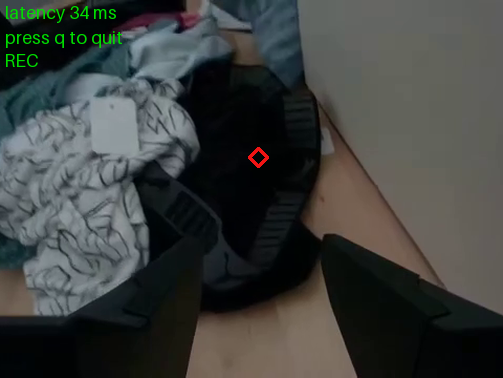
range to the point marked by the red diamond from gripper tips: 0.16m
